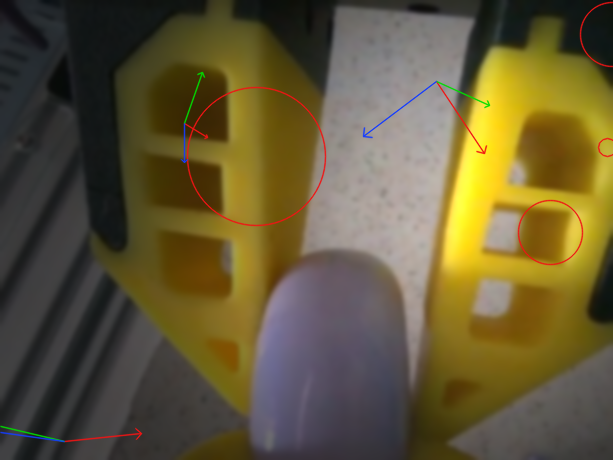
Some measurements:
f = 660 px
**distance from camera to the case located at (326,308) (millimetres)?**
84

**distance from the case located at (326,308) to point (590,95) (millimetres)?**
41

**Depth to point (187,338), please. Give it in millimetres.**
97

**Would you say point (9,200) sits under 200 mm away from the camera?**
No

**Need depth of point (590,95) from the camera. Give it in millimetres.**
75

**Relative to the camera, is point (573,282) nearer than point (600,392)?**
Yes

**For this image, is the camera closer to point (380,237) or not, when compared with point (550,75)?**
No

